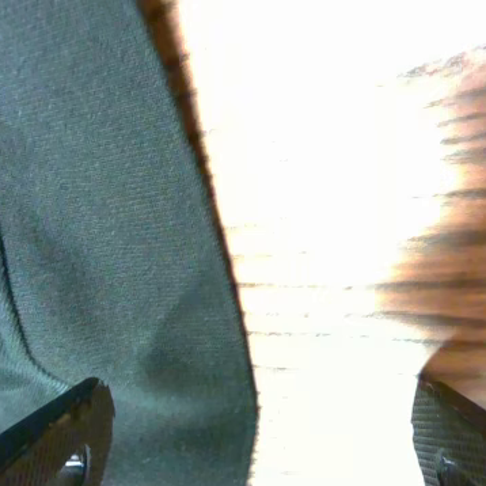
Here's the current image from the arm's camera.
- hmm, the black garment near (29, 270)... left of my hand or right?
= left
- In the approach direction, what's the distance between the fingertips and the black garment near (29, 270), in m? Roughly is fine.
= 0.03
